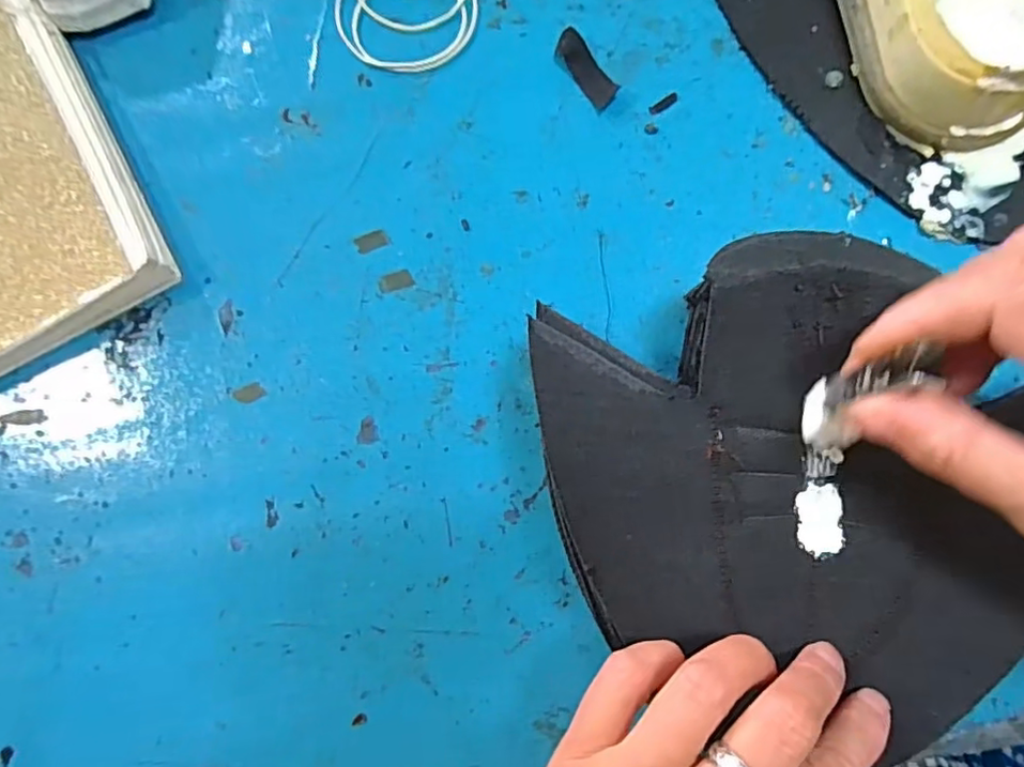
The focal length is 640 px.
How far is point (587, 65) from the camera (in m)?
0.275
